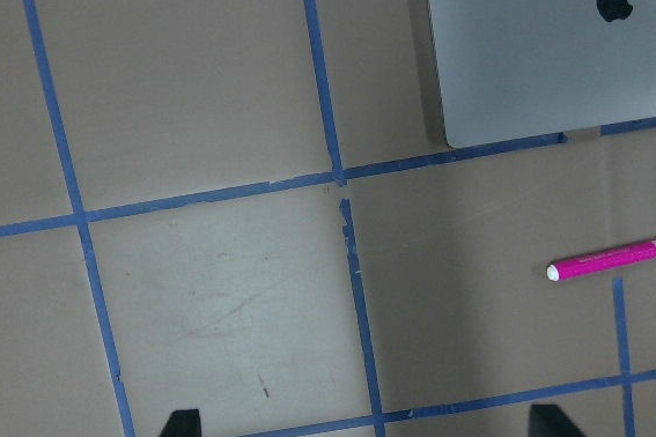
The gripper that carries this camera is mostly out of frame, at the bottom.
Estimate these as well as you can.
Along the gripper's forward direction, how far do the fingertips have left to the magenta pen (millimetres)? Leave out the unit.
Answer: 328
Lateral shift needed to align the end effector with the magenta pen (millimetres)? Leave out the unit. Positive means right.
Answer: 267
